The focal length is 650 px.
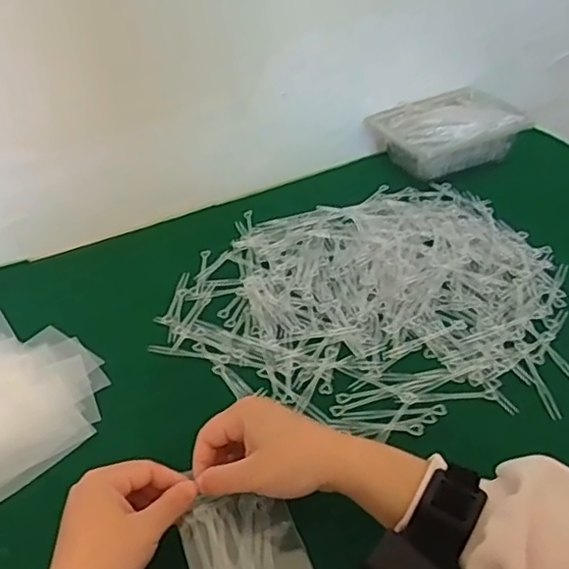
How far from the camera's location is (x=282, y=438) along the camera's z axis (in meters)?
0.430

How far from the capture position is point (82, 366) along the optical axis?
1.978 feet

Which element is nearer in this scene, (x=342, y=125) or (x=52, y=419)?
(x=52, y=419)

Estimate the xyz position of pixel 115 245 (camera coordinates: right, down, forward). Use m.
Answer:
(-0.204, -0.046, 0.778)

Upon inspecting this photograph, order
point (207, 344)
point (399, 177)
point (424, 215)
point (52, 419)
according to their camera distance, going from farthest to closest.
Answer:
point (399, 177)
point (424, 215)
point (207, 344)
point (52, 419)

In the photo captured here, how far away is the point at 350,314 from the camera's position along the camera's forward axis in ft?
2.093

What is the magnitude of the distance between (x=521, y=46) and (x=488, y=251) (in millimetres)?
497

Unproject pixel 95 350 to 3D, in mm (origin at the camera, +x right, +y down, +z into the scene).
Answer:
(-186, 65, 625)

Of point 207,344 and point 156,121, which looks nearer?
point 207,344

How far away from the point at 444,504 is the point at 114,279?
451 millimetres

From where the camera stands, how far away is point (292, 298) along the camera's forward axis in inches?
26.23

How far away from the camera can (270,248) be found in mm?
737

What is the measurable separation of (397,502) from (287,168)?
1.712ft

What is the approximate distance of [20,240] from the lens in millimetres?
765

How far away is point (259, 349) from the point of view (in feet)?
2.009

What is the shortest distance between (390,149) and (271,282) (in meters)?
0.292

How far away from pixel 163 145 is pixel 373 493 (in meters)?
0.546

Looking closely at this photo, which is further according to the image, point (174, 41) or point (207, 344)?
point (174, 41)

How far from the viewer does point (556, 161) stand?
0.918m

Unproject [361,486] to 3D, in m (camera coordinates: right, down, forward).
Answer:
(0.050, 0.133, 0.416)

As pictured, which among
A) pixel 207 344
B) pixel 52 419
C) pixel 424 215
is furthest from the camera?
pixel 424 215

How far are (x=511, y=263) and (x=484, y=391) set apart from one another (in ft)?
0.583

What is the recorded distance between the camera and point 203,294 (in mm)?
682
